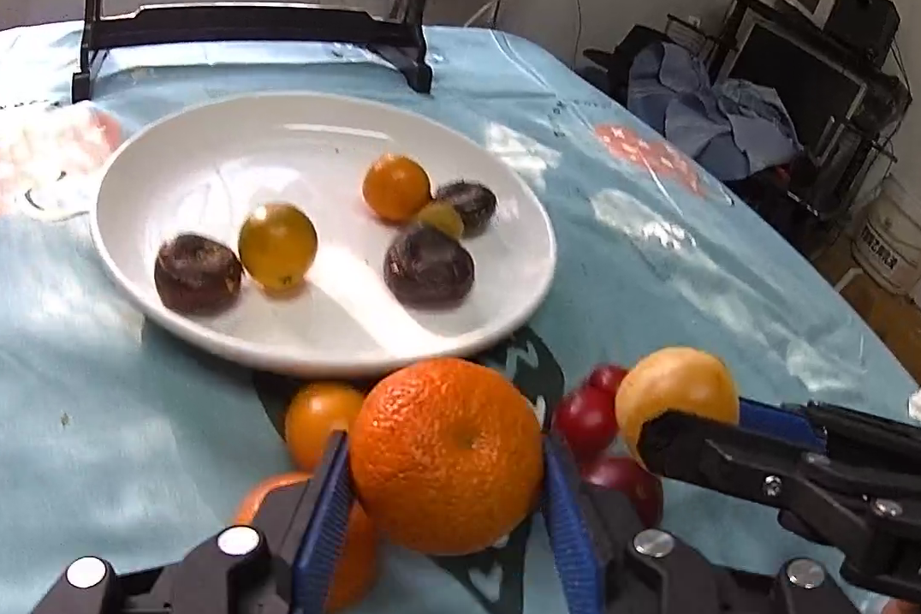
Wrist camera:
If I tell someone to run a cable straight from the camera to one object, which needs more cable, the orange @ (446, 454) or the dark fruit @ (427, 269)?
The dark fruit
Were the photo reflected across its vertical midline, where would the white plate @ (199, 168) end up, left or right?
Right
If you were moving the white plate @ (199, 168) instead, would you move it right or left, as the camera sees it, to put it dead centre?
Right
